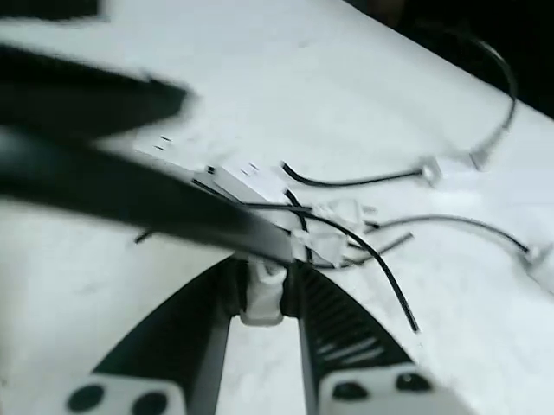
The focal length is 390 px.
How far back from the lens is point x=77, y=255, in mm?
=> ~267 mm
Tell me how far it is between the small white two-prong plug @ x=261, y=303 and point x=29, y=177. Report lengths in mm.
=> ~88 mm
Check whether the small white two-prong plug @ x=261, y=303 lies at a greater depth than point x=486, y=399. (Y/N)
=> N
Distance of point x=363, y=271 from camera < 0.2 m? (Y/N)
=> N
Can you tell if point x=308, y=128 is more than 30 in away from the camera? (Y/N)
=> N
